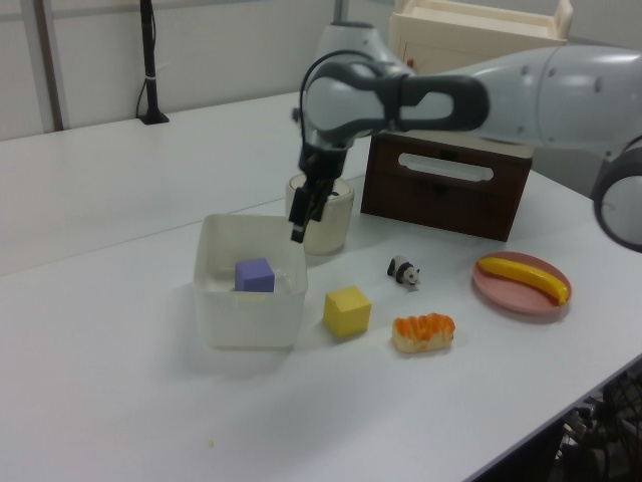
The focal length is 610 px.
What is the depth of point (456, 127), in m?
0.70
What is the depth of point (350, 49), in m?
0.86
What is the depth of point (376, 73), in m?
0.80
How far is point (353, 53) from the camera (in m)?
0.86
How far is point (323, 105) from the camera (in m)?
0.78
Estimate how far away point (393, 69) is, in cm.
83.2
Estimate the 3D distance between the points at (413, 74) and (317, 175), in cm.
21.7
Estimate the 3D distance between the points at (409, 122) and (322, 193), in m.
0.29
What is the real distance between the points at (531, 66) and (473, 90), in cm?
6.5
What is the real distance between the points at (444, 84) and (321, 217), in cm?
44.2
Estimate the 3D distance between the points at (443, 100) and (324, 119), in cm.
16.5
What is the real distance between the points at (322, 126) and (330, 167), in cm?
16.7
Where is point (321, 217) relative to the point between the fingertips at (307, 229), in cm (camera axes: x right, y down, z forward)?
2.4, -2.2, 3.1
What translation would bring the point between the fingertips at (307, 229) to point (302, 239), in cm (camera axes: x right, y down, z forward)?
-0.7, 1.7, -4.6
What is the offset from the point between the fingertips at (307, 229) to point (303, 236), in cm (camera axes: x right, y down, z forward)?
-0.6, 1.2, -4.9
